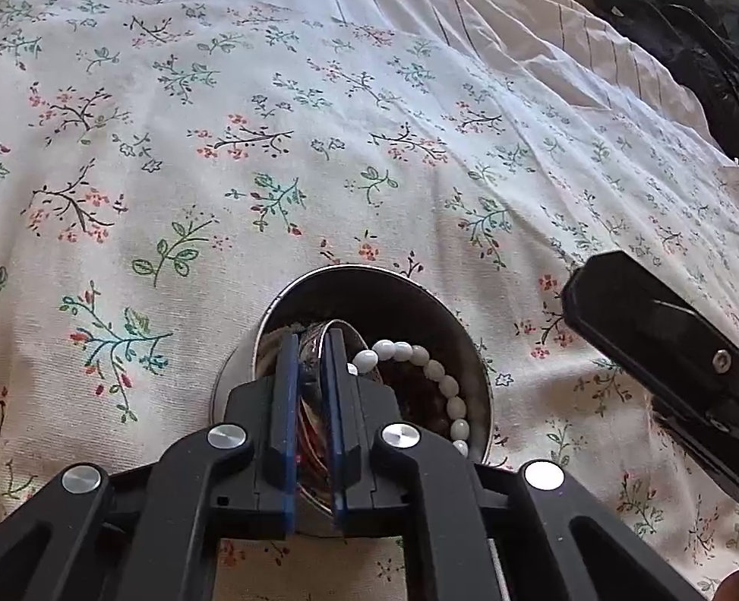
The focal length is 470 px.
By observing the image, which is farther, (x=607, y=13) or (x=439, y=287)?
(x=607, y=13)

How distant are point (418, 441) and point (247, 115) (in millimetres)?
247

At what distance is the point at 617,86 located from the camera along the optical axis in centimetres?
63.5

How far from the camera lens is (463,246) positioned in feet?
0.869

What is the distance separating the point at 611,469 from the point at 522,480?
0.201 metres

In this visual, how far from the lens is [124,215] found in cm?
18.9

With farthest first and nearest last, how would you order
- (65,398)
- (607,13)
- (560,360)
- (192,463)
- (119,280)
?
(607,13), (560,360), (119,280), (65,398), (192,463)

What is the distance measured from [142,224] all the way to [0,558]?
17.2cm

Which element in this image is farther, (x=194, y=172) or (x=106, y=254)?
(x=194, y=172)

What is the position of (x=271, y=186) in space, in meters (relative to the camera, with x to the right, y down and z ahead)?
(-0.050, -0.058, 0.231)

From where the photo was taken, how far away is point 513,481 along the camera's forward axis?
2.88 inches

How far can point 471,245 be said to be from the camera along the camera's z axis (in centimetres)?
26.6

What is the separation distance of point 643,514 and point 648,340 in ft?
0.650

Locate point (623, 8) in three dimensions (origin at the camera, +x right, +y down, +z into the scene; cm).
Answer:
(60.0, -60.4, 78.1)

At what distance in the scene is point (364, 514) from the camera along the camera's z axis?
6.8cm

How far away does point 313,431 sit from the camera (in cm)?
12.3

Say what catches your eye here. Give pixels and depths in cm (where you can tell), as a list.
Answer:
- silver bangle (318, 331)
- round tin (351, 270): 17.3 cm
- soft bed (77, 187): 17.8 cm
- white bead bracelet (431, 366)

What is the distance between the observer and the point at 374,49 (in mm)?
398
